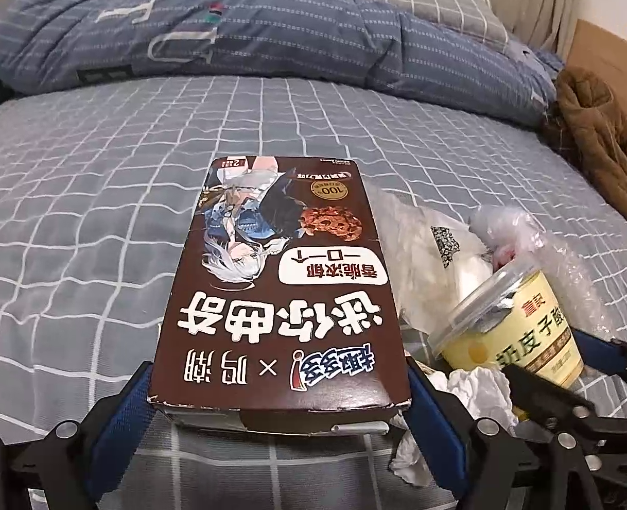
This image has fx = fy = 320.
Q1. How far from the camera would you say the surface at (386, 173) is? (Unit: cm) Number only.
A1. 33

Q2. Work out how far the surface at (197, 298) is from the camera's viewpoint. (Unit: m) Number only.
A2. 0.11

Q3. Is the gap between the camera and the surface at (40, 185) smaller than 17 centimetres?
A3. no

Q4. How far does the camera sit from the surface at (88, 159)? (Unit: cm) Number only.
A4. 29

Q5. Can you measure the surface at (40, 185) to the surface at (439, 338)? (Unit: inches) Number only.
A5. 15

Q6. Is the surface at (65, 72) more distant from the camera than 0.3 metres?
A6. yes

